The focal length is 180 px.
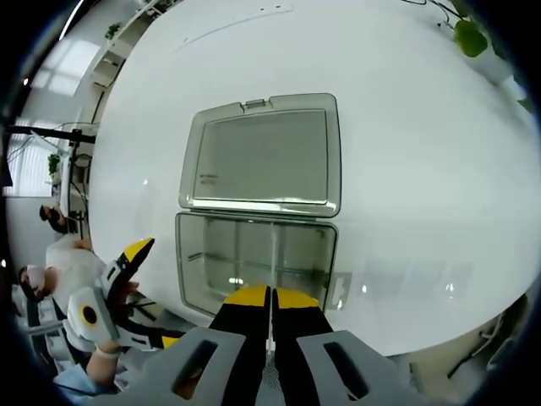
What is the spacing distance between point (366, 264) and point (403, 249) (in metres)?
0.045

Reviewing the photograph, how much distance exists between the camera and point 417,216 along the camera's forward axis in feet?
0.464

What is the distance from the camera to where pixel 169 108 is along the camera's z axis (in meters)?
0.243

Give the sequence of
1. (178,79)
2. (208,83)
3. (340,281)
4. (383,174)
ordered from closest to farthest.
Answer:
(340,281), (383,174), (208,83), (178,79)

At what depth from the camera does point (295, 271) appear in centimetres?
18.1

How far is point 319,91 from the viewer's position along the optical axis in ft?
0.558

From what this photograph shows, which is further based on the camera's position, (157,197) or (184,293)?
(157,197)

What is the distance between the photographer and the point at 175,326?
22.7 cm

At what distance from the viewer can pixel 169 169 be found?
237mm

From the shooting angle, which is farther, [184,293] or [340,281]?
[184,293]

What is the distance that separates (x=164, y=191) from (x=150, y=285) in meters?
0.191

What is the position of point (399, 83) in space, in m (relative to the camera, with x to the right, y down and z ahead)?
(0.159, -0.153, 0.137)

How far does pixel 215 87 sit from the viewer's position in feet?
0.698

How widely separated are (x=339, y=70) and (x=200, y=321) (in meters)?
0.408

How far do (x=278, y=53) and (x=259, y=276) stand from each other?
0.970 ft

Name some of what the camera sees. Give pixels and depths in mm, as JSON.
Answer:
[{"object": "sheet", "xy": [272, 253], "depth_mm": 188}]

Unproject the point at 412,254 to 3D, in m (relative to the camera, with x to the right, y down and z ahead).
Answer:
(0.151, 0.051, 0.143)

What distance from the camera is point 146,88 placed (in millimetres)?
280
